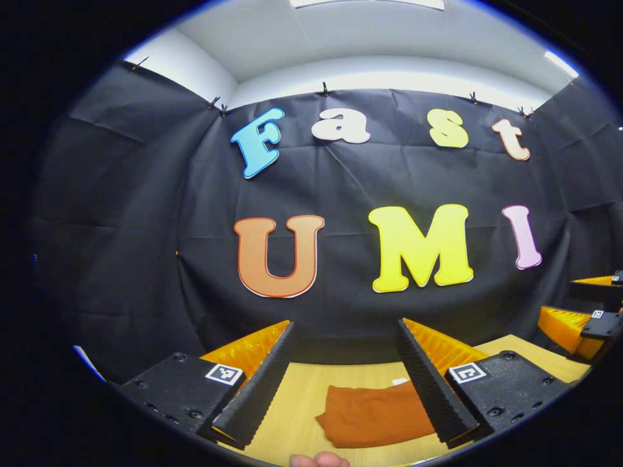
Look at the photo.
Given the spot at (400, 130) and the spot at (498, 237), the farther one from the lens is the spot at (400, 130).
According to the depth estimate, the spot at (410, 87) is 722mm from the camera.
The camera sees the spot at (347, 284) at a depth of 619mm.
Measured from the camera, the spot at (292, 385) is 517mm away.
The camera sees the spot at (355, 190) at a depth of 665mm.
